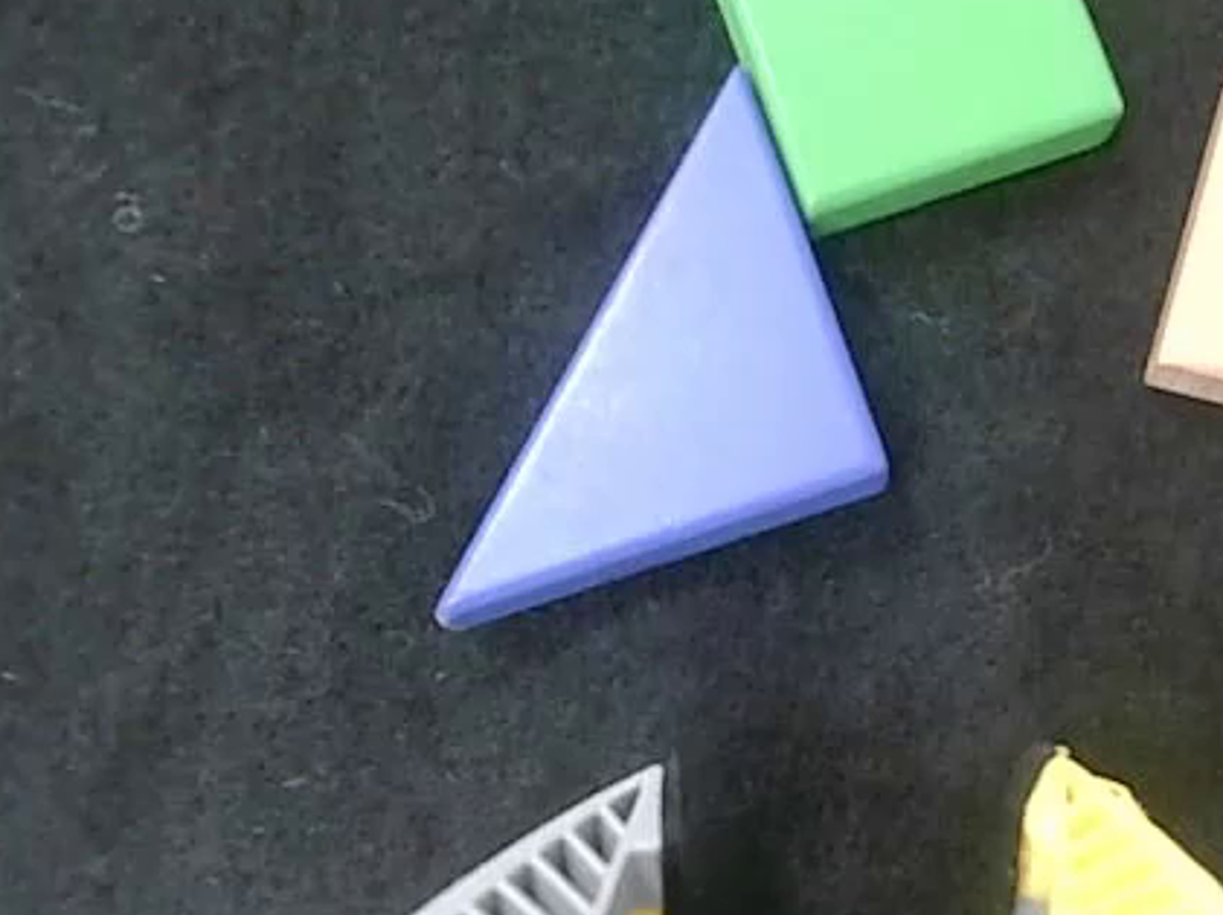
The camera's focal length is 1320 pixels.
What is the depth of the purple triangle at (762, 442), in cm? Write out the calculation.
Physical size ≈ 3.3 cm
Edges: (582, 343), (865, 499)
Size in pixels = sqrt((865 - 582)^2 + (499 - 343)^2) = 323 px
Distance = focal length * physical size / size in pixels = 1320 * 3.3 / 323 = 13.5 cm
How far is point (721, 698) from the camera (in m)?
0.14
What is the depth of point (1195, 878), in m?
0.11
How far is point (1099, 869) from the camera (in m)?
0.11
